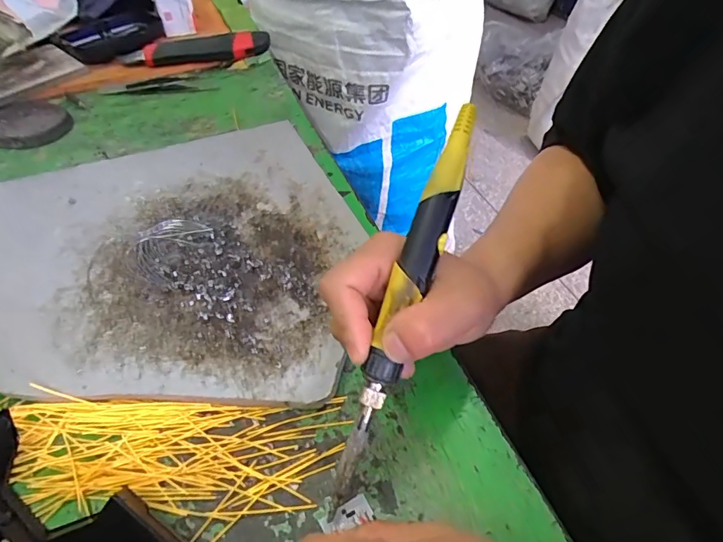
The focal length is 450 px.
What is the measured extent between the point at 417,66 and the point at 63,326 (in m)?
0.495

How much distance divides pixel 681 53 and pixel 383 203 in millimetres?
567

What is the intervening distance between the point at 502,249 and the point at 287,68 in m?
0.458

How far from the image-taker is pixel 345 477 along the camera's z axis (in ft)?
0.692

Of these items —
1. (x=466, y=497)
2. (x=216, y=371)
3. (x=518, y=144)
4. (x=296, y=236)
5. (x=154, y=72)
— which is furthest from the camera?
(x=518, y=144)

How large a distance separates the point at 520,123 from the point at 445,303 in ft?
5.889

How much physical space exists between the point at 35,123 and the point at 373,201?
0.455 metres

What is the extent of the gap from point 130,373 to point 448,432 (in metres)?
0.182

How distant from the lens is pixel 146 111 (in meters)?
0.474

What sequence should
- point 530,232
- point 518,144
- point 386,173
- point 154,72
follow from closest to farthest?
point 530,232, point 154,72, point 386,173, point 518,144

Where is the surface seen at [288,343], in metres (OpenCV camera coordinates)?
(-0.044, 0.044, 0.272)

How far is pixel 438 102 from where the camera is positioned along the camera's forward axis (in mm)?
667

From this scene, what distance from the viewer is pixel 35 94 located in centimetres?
48.0

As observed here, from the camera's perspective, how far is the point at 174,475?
0.753 feet

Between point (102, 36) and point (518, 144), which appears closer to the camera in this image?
point (102, 36)

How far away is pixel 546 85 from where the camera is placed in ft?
4.984

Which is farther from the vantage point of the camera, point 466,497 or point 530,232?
point 530,232

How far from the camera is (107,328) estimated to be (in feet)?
0.913

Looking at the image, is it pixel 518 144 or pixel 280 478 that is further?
pixel 518 144

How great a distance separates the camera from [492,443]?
0.803ft

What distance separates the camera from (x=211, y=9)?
66.5 centimetres

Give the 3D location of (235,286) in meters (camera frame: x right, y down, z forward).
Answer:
(-0.083, 0.010, 0.298)

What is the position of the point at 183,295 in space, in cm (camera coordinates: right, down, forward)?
(-11.6, 1.6, 29.4)
